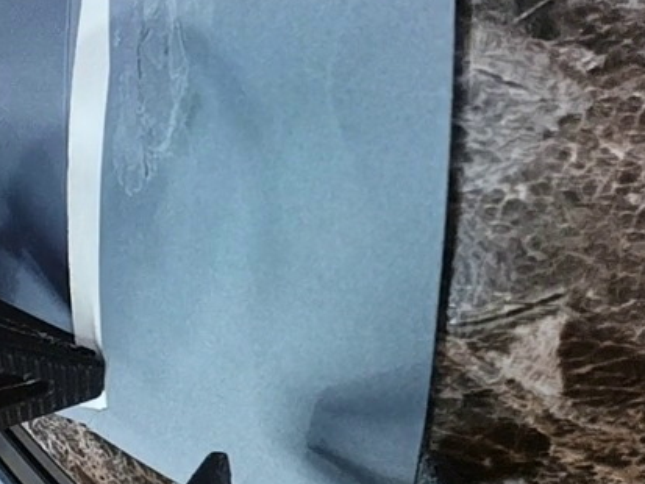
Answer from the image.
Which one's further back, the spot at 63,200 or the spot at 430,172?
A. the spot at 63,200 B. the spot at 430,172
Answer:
A. the spot at 63,200
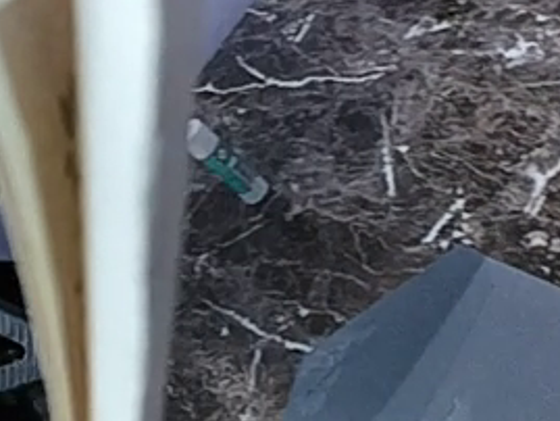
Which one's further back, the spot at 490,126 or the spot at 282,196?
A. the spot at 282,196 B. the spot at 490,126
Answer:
A. the spot at 282,196
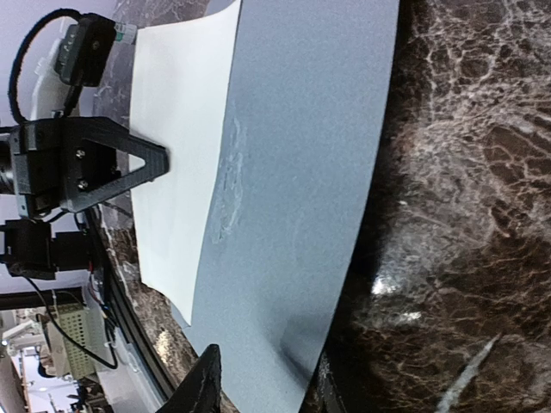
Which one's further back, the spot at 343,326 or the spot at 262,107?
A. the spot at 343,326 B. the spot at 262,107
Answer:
B. the spot at 262,107
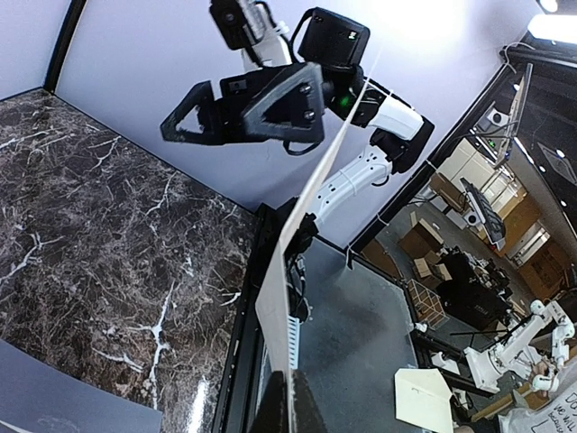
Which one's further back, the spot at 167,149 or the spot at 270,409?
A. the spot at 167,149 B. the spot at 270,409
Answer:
A. the spot at 167,149
